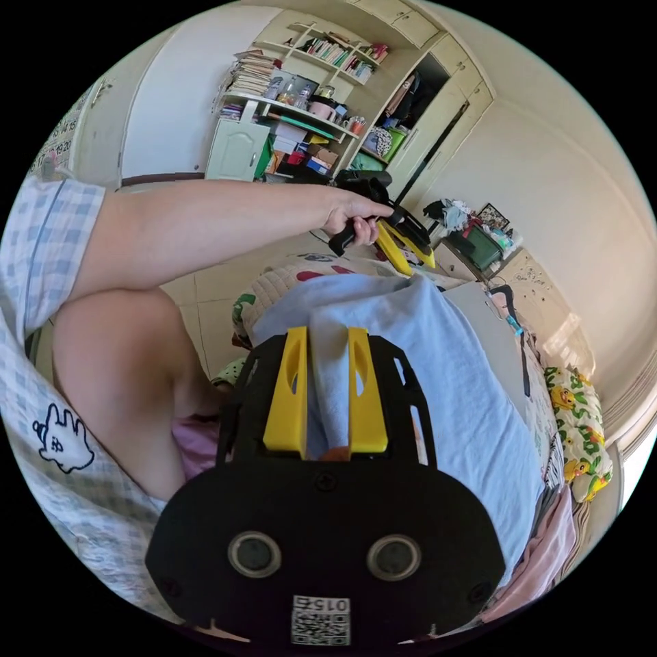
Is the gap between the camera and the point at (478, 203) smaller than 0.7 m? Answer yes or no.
No
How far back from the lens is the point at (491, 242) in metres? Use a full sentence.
Measured from the camera, the point at (491, 242) is 1.43 m away.
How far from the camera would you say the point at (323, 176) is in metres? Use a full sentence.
The depth of the point at (323, 176) is 1.52 m.
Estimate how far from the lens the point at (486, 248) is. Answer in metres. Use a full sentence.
In this image, the depth of the point at (486, 248) is roughly 1.48 m.
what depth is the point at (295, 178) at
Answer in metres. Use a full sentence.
From where the picture was taken, the point at (295, 178) is about 1.74 m away.
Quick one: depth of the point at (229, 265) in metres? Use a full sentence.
The distance between the lens and the point at (229, 265) is 0.94 m.
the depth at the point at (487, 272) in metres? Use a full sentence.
In this image, the depth of the point at (487, 272) is roughly 1.62 m.
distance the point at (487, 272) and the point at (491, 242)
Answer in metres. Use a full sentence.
The point at (487, 272) and the point at (491, 242) are 0.34 m apart.
